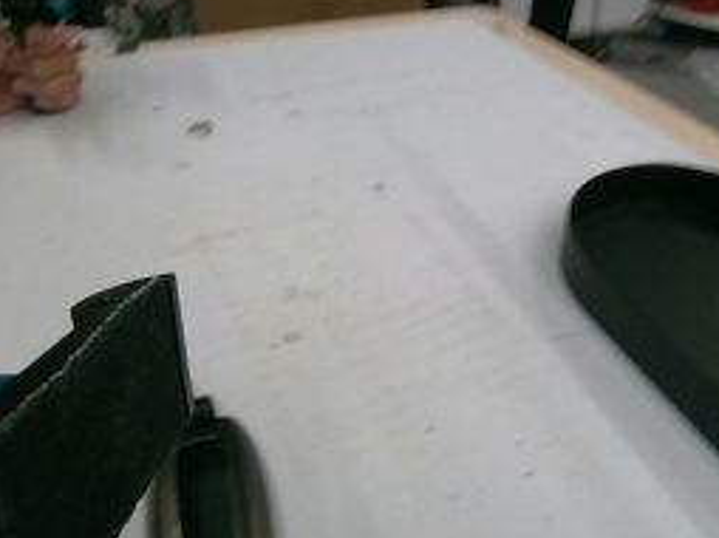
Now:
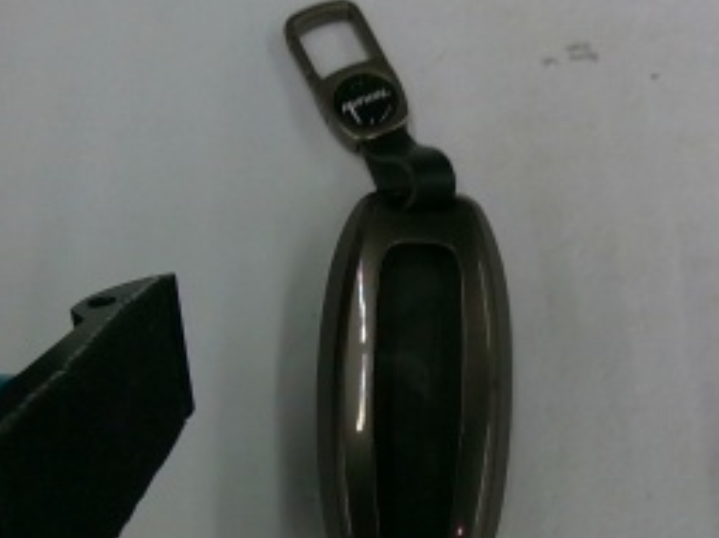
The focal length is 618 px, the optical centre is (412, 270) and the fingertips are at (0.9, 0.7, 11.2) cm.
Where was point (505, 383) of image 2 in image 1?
[271, 507]
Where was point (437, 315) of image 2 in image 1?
[219, 491]
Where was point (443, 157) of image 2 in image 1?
[207, 396]
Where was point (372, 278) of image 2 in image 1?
[173, 470]
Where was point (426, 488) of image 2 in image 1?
out of view
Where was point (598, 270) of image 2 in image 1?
[322, 438]
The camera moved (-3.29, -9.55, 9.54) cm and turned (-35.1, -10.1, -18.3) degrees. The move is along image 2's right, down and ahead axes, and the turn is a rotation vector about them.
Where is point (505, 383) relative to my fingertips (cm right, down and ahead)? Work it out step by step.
In image 1: (271, 507)
Lens distortion: small
With the camera's turn undone = (271, 507) rotated by (35.1, 10.1, 18.3) degrees = (382, 82)
Parallax in y = 82 - 383 = -301 px
Pixels from centre = 82 - 270 = -188 px
Depth = (focal length * move down - pixels from centre * move ahead) / parallax = (618 * (-9.55) - (-188) * 9.54) / (-301) = (-5901.9 - (-1793.52)) / (-301) = -4108.38 / (-301) = 13.6 cm
Right of the camera = (x - centre x) * depth / focal length = (505 - 412) * 13.6 / 618 = 2.0 cm
Down from the camera = (y - centre y) * depth / focal length = (383 - 270) * 13.6 / 618 = 2.5 cm
Offset = (right, down, depth) - fingertips = (2.0, 2.5, 13.6) - (0.9, 0.7, 11.2) = (1.1, 1.8, 2.4) cm
Would the fingertips close on that exact spot? no
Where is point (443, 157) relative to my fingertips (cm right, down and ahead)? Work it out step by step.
In image 1: (207, 396)
Lens distortion: small
With the camera's turn undone = (207, 396) rotated by (35.1, 10.1, 18.3) degrees = (344, -51)
Parallax in y = -51 - 157 = -208 px
Pixels from centre = -51 - 270 = -321 px
Depth = (focal length * move down - pixels from centre * move ahead) / parallax = (618 * (-9.55) - (-321) * 9.54) / (-208) = (-5901.9 - (-3062.34)) / (-208) = -2839.56 / (-208) = 13.7 cm
Right of the camera = (x - centre x) * depth / focal length = (443 - 412) * 13.7 / 618 = 0.7 cm
Down from the camera = (y - centre y) * depth / focal length = (157 - 270) * 13.7 / 618 = -2.5 cm
Offset = (right, down, depth) - fingertips = (0.7, -2.5, 13.7) - (0.9, 0.7, 11.2) = (-0.2, -3.2, 2.5) cm
Would the fingertips close on that exact spot? no
